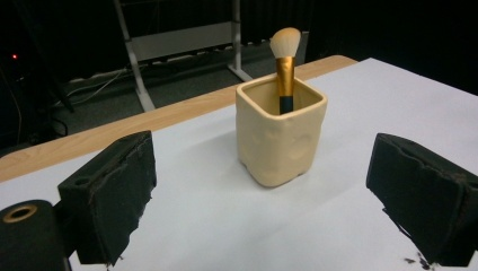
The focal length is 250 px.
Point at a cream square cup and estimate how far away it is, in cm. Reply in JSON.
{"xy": [277, 138], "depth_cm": 25.1}
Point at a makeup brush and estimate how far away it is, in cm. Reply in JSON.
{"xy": [285, 38], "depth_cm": 28.1}
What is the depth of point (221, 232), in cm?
26.5
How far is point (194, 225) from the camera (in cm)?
27.2
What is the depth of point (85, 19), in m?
1.70
